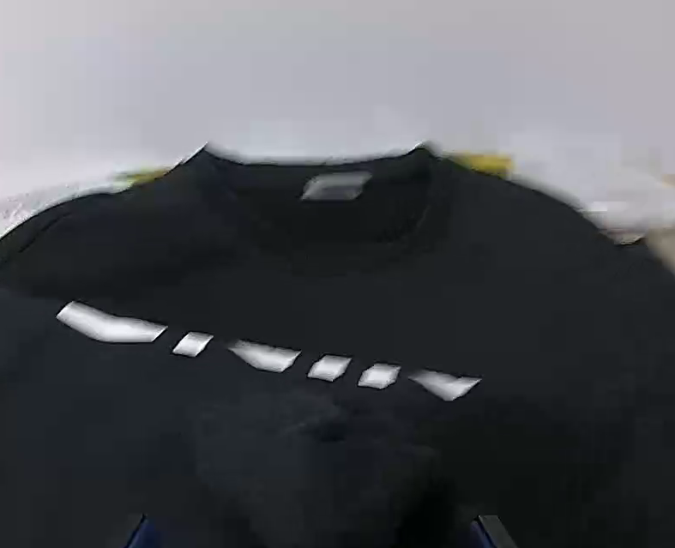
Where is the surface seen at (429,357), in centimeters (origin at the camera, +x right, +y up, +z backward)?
(4.8, -4.2, -27.0)

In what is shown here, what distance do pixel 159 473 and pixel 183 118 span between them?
0.834 feet

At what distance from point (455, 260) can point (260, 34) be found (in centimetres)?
20.3

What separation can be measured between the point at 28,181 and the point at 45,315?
0.14 m

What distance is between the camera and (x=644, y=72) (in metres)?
0.44

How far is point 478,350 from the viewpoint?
0.28m

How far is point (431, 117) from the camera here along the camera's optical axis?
1.358ft

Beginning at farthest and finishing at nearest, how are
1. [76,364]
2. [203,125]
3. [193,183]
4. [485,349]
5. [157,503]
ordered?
[203,125] → [193,183] → [485,349] → [76,364] → [157,503]

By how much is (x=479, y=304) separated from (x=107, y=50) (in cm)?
29.1

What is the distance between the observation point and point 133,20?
305mm

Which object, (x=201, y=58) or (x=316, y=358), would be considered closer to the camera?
(x=316, y=358)

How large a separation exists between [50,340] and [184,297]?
0.08 metres

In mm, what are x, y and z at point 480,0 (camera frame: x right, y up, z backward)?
(111, 219, -364)

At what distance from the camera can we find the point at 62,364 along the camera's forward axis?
0.774ft

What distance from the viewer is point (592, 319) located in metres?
0.31

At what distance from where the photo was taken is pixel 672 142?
1.633 ft

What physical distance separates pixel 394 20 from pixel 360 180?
130 mm

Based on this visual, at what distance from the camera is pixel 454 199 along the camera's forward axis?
365mm

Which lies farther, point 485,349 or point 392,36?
point 392,36

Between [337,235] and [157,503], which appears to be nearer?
[157,503]

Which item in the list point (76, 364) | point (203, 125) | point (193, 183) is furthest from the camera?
point (203, 125)

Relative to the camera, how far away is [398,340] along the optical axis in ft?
0.91

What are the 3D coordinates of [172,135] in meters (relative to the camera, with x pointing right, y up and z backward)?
(-0.116, 0.103, -0.360)
